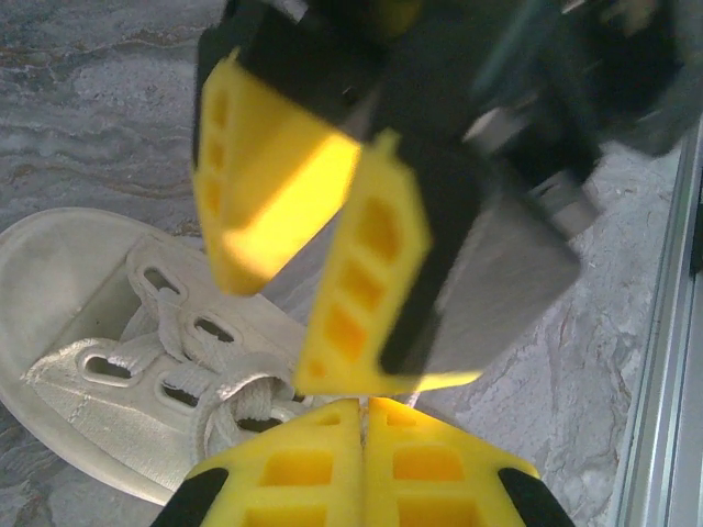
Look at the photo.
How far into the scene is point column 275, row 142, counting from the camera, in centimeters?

11.1 centimeters

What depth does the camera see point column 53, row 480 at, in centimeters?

18.0 centimeters

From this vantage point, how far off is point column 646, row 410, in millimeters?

293 millimeters

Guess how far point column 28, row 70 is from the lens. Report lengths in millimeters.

245 millimeters

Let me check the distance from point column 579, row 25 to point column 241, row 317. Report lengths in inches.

5.7 inches

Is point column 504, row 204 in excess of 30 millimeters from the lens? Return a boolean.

True

